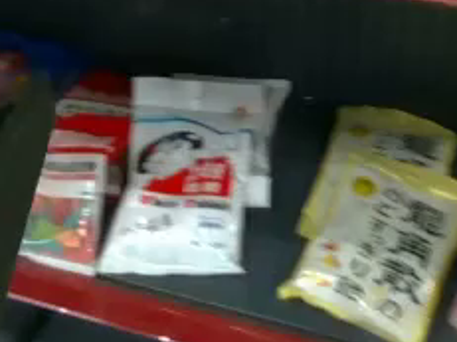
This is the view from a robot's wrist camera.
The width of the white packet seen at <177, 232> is 112 mm.
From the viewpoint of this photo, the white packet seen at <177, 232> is 618 mm away.
